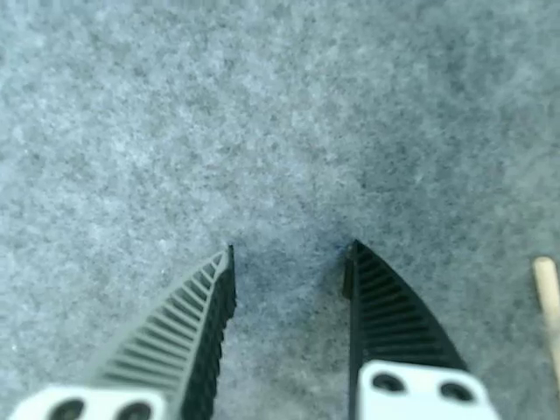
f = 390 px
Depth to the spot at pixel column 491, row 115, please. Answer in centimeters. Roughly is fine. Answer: ~11 centimeters
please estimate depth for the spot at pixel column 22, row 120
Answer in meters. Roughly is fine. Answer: ~0.11 meters
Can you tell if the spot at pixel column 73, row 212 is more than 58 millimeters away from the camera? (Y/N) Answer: Y
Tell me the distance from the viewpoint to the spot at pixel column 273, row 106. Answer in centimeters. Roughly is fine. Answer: ~11 centimeters
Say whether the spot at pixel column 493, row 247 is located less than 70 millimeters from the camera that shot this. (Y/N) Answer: N
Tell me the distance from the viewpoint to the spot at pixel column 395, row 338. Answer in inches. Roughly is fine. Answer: ~3 inches
